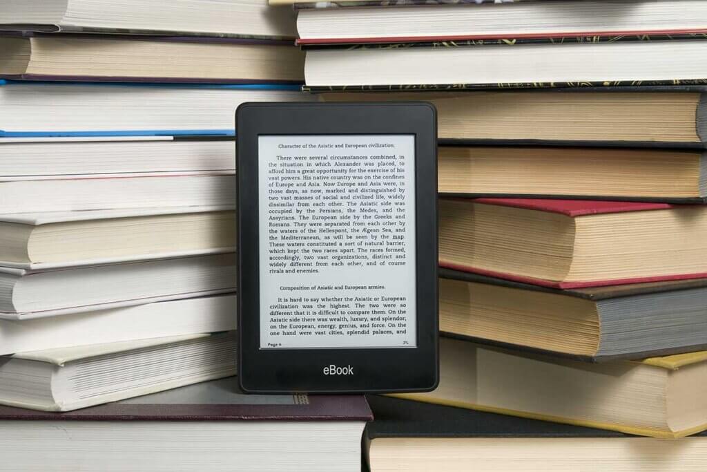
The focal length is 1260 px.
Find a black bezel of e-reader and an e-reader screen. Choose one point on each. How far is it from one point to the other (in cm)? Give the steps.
Black bezel of e-reader: at (248, 280), depth: about 73.7 cm
E-reader screen: at (337, 242), depth: about 73.7 cm
Difference in the image plane: about 5.7 cm
Depth difference = 73.7 - 73.7 = 0.0 cm
Distance = sqrt(difference in the image plane^2 + depth difference^2) = sqrt(5.7^2 + 0.0^2) = 5.7 cm
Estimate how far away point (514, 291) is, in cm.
76.2
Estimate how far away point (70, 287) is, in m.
0.72
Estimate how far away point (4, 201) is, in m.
0.72
